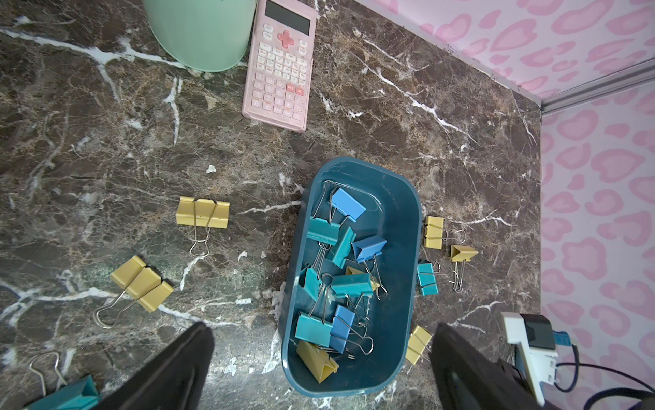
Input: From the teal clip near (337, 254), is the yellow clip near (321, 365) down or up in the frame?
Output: down
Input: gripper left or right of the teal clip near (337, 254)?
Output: left
